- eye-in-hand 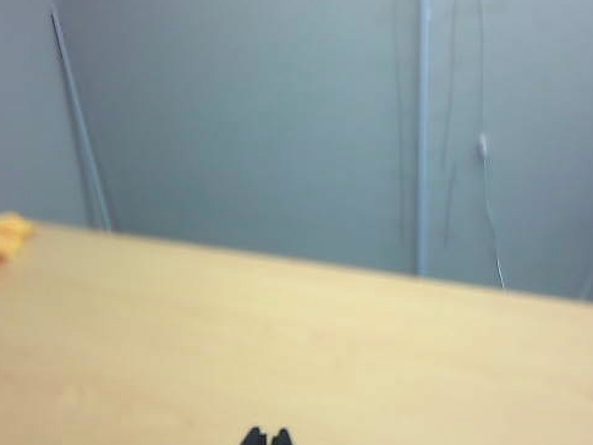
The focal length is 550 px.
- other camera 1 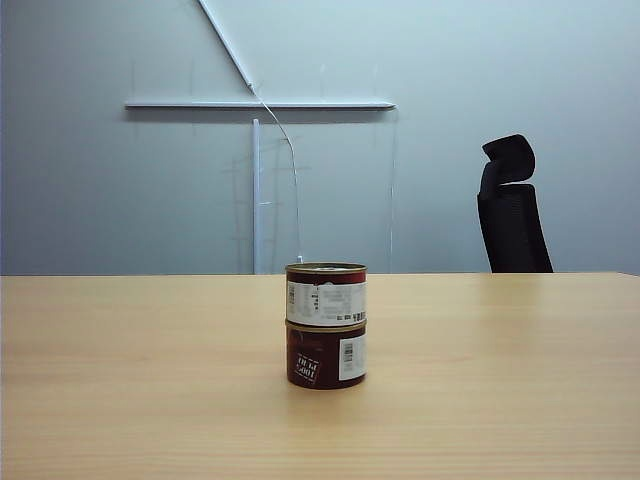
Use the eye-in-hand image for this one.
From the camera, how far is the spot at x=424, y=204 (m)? 1.598 m
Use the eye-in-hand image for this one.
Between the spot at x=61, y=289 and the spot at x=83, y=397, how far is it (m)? 0.320 m
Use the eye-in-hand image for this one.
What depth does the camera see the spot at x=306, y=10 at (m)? 1.416 m
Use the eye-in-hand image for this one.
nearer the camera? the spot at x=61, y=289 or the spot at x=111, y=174 the spot at x=61, y=289
